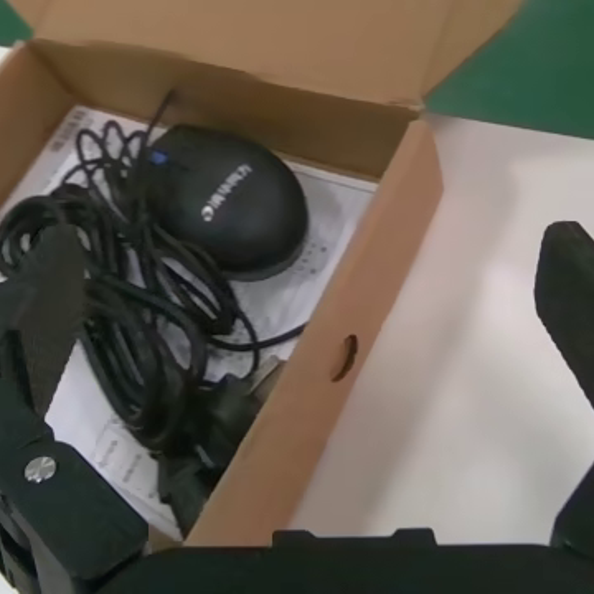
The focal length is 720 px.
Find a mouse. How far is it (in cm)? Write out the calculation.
Pixel: (225, 198)
Edges: (192, 243), (264, 147)
Apparent size = √((264 - 192)² + (243 - 147)²) = 120 px
Physical size ≈ 4.9 cm
Distance = focal length × physical size / apparent size = 720 × 4.9 / 120 = 29.4 cm
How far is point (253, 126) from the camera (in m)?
0.325
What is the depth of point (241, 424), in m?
0.245
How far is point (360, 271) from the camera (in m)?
0.243
